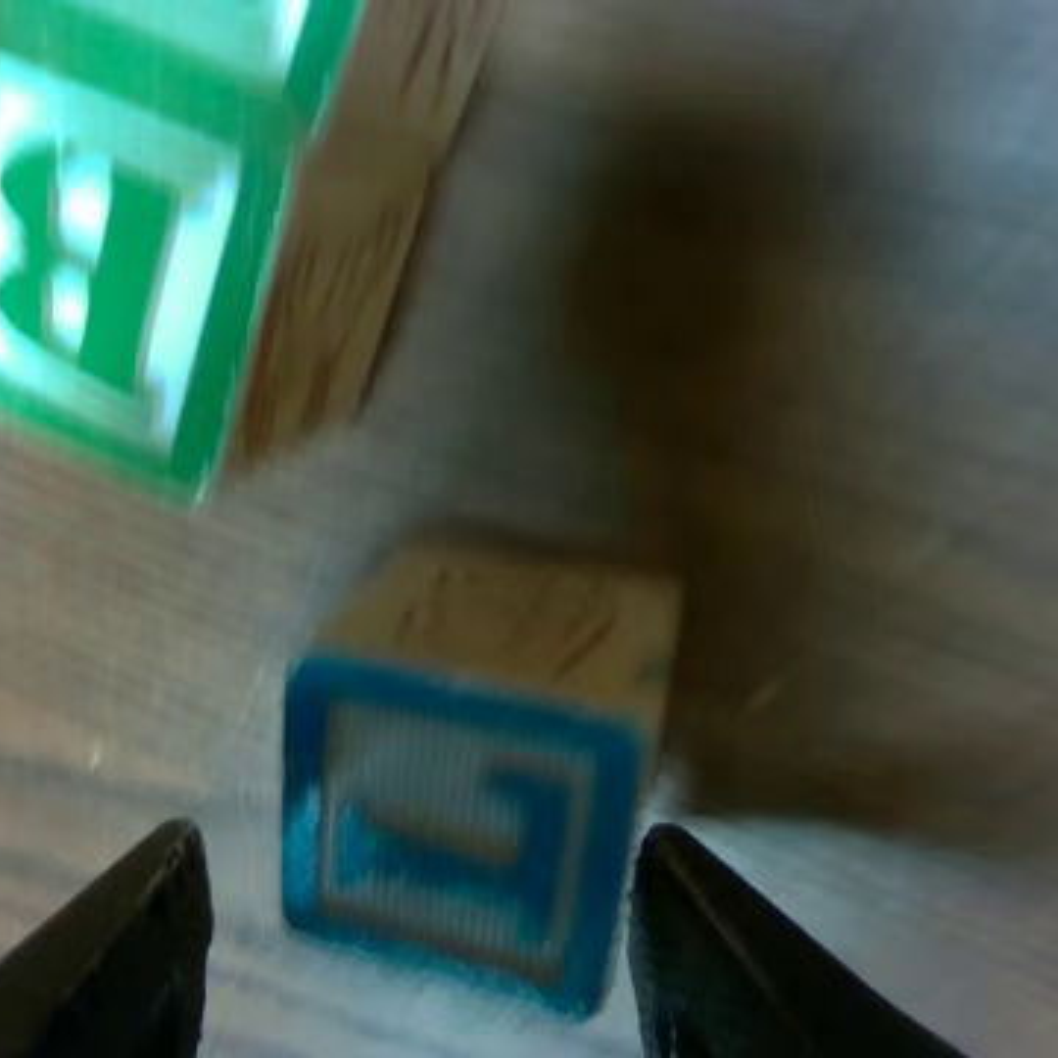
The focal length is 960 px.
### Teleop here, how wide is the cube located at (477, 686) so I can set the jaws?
~0.029 m

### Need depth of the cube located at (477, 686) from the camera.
~0.075 m

